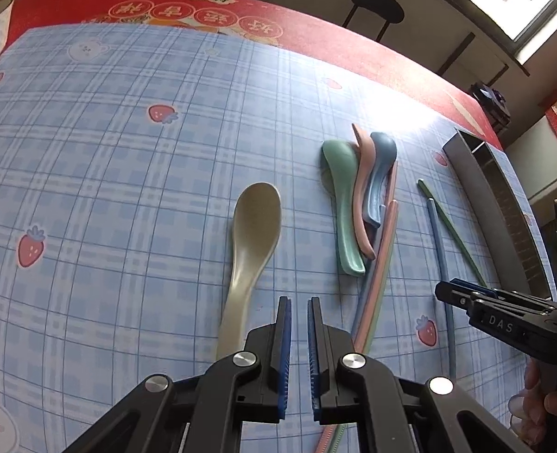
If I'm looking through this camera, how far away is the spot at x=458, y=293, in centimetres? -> 20.1 cm
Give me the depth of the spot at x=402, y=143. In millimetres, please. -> 324 mm
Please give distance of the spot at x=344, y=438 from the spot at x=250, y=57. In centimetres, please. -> 39.4 cm
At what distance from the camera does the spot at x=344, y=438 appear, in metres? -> 0.151 m
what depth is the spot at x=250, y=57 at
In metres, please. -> 0.308 m
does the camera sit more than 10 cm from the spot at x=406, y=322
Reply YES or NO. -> YES
